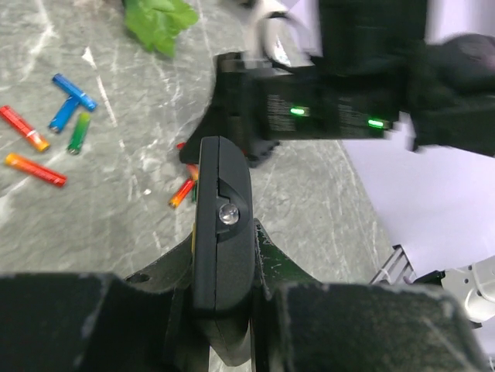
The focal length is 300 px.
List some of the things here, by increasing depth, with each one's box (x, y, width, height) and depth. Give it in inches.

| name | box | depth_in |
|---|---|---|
| orange battery | [5, 153, 62, 35] | 9.1 |
| orange battery | [0, 105, 50, 47] | 9.6 |
| blue battery | [49, 96, 31, 37] | 10.5 |
| green battery | [67, 112, 23, 43] | 10.8 |
| blue battery | [53, 74, 44, 38] | 11.2 |
| orange battery | [169, 178, 26, 30] | 13.6 |
| green leaf | [125, 0, 73, 57] | 15.4 |

